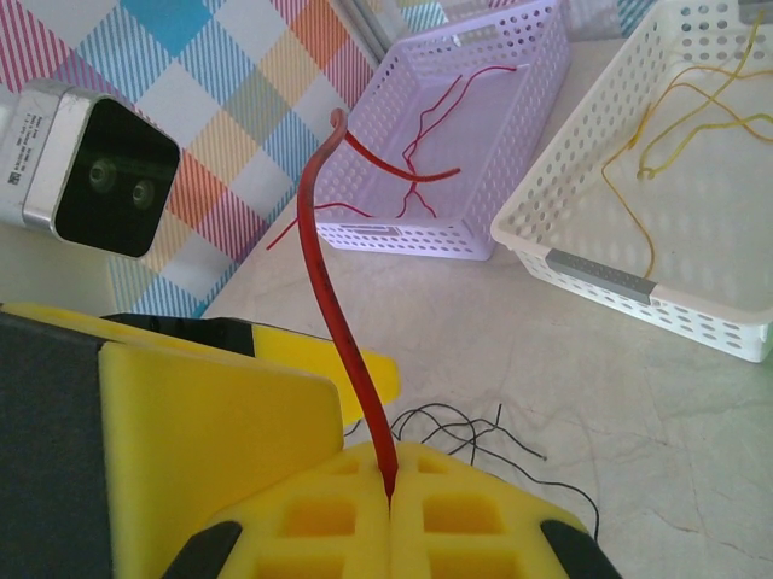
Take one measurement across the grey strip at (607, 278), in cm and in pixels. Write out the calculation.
Physical size ≈ 7.7 cm
Edge pixels: (546, 258), (650, 293)
Size in the image = √((650 - 546)² + (293 - 258)²) = 110 px
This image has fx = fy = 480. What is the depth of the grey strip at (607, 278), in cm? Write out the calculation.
Distance from the camera = focal length × physical size / size in the image = 480 × 7.7 / 110 = 33.6 cm
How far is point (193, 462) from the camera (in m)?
0.067
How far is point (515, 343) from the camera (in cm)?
42.9
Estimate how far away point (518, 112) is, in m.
0.489
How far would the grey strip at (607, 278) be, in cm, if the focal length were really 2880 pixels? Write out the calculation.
Distance from the camera = focal length × physical size / size in the image = 2880 × 7.7 / 110 = 201.6 cm
